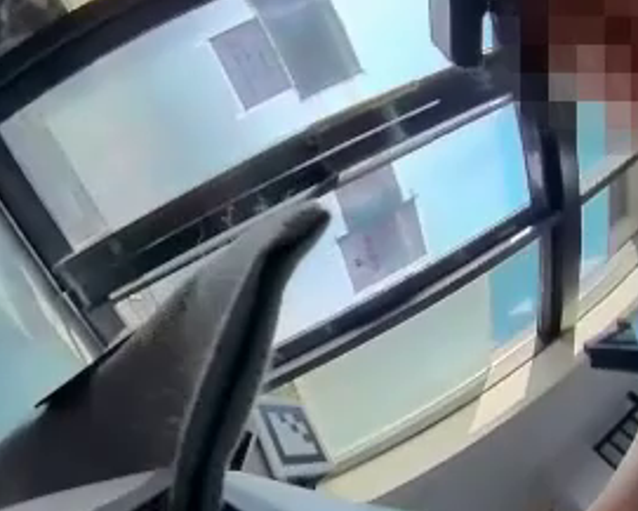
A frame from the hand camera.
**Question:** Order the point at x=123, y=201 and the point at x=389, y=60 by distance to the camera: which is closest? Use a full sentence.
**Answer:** Comparing the point at x=123, y=201 with the point at x=389, y=60, the nearer to the camera is the point at x=123, y=201.

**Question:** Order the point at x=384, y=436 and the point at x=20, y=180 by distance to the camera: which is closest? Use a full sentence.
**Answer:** Comparing the point at x=384, y=436 with the point at x=20, y=180, the nearer to the camera is the point at x=20, y=180.

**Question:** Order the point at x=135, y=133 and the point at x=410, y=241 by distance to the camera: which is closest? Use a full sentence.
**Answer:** Comparing the point at x=135, y=133 with the point at x=410, y=241, the nearer to the camera is the point at x=135, y=133.

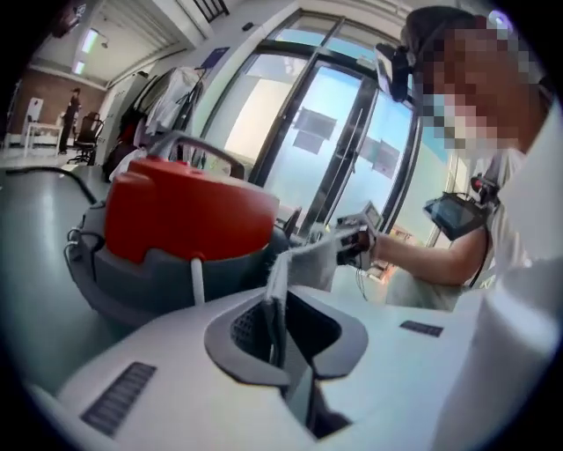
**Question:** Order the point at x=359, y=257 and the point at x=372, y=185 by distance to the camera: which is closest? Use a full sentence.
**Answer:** Comparing the point at x=359, y=257 with the point at x=372, y=185, the nearer to the camera is the point at x=359, y=257.

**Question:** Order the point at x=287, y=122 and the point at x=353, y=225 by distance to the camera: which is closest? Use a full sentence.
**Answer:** Comparing the point at x=287, y=122 with the point at x=353, y=225, the nearer to the camera is the point at x=353, y=225.

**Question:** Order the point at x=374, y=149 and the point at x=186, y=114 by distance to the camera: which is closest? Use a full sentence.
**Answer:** Comparing the point at x=374, y=149 with the point at x=186, y=114, the nearer to the camera is the point at x=186, y=114.

